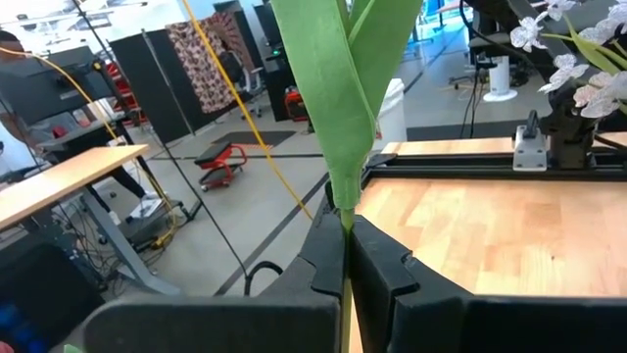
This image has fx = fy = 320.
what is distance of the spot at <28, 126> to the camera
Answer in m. Its depth is about 2.031 meters.
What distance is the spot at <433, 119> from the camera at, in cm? Its depth is about 305.5 centimeters.
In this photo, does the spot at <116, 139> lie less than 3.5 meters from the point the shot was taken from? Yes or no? yes
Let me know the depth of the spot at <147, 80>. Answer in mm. 4622 millimeters or so.
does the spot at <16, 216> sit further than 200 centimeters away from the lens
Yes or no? no
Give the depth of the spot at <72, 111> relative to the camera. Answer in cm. Approximately 217.7 centimeters.
